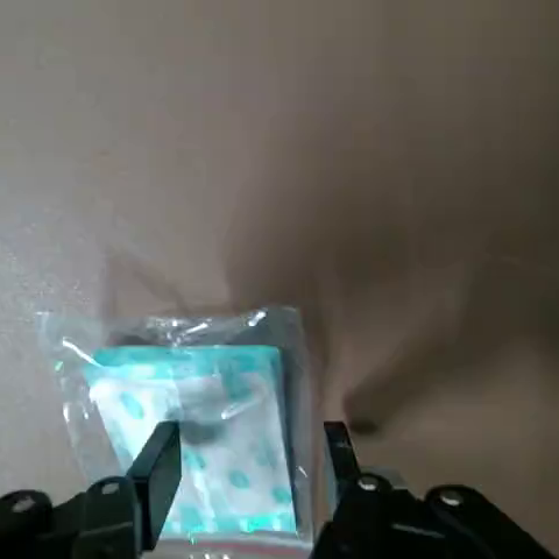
Looking at the image, is the teal-patterned packet near (200, 437) situated on the gripper's left or right? Reply in plain English.
Answer: The teal-patterned packet near (200, 437) lies to the gripper's left.
